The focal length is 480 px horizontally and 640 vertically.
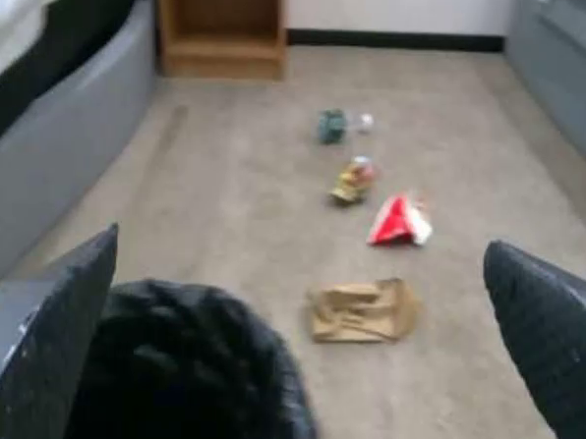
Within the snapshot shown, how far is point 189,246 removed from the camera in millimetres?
956

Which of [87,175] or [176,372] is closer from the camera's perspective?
[176,372]

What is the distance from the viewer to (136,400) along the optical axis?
441 mm

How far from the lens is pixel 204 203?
1.07 metres

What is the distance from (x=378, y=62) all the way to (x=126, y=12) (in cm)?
88.8

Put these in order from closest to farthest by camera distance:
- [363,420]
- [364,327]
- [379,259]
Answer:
1. [363,420]
2. [364,327]
3. [379,259]

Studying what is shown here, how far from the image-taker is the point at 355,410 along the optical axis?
0.70 m

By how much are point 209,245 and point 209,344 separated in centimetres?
55.2

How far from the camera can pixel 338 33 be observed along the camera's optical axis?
188.9 cm

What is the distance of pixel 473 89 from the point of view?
64.11 inches

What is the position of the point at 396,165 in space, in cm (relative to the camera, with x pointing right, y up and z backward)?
(25.7, 9.9, -123.2)

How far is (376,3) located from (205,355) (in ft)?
5.34

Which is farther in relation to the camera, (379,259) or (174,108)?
(174,108)

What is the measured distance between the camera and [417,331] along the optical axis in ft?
2.68

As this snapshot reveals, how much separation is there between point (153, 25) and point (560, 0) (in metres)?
1.18

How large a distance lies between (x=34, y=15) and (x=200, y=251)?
0.42 metres

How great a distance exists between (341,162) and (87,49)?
2.126 ft

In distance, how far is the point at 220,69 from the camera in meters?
1.62

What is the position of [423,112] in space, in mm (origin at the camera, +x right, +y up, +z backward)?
(387, 237, -1482)

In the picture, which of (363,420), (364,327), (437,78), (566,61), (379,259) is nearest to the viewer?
(363,420)

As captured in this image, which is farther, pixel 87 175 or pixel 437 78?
pixel 437 78

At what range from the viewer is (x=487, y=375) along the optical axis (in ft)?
2.48

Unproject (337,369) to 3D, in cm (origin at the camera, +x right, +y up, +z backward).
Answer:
(6.9, -17.7, -75.0)
